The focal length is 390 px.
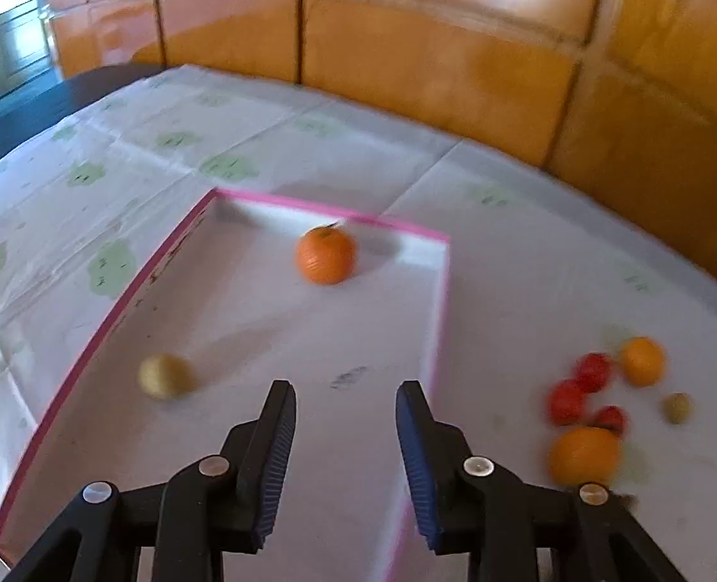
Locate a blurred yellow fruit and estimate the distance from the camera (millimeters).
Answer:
[165, 376], 195 millimeters

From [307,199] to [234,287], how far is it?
11.4cm

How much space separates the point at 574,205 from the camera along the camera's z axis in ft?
1.23

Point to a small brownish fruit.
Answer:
(677, 408)

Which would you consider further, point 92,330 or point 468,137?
point 468,137

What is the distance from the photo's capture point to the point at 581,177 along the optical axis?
399 millimetres

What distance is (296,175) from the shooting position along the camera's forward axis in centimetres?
35.4

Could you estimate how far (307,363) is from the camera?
226 mm

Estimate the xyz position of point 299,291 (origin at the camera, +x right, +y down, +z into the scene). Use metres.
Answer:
(-0.040, 0.000, 0.261)

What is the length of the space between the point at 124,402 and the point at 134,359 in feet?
0.10

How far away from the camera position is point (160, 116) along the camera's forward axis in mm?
445

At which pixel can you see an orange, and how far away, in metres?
(326, 255), 0.245 metres

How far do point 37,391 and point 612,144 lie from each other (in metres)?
0.57

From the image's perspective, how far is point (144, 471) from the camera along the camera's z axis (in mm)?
171

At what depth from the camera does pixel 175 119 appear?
43.7 cm

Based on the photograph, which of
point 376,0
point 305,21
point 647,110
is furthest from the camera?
point 305,21

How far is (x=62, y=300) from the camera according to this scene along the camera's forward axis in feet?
0.79

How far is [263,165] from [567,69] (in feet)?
1.12

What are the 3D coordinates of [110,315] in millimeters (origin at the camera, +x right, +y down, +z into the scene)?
(-148, 15, 200)

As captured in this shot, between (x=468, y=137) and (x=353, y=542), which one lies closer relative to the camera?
(x=353, y=542)
